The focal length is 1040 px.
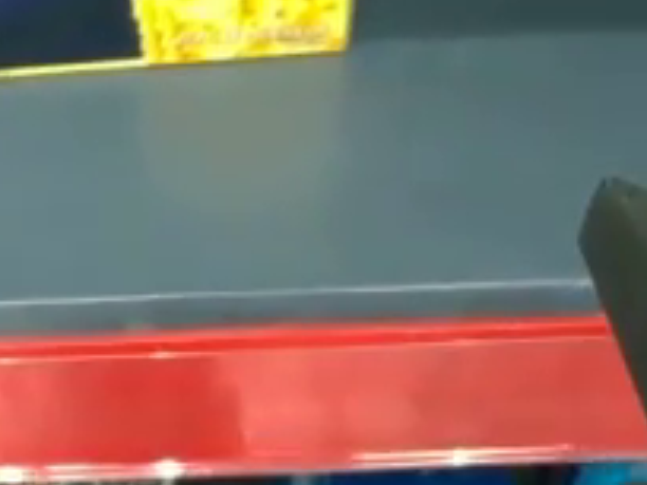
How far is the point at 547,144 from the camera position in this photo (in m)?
0.32

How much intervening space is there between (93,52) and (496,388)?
0.16 metres

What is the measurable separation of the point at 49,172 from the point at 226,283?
65mm

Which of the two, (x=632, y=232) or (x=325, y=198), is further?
(x=325, y=198)

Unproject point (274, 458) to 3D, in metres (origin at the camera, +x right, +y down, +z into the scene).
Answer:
(-0.012, 0.054, 0.265)

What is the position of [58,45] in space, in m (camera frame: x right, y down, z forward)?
(-0.081, -0.062, 0.317)

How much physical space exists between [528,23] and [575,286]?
126 millimetres

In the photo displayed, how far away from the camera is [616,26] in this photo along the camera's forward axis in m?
0.38

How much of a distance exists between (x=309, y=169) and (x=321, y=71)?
50 millimetres

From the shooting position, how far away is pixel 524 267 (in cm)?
28.3

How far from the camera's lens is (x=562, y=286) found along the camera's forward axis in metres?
0.28

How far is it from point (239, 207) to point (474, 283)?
0.06 meters

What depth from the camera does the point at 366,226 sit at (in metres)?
0.29

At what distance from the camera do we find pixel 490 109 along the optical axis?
1.099 feet

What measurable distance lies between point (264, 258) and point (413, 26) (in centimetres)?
12.7

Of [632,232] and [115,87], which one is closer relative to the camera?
[632,232]

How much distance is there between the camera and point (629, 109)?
343 millimetres

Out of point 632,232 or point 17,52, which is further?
point 17,52

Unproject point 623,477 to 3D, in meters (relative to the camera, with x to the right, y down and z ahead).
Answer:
(0.160, 0.128, 0.614)

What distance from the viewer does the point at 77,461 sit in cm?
25.4

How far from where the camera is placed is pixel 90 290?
256mm
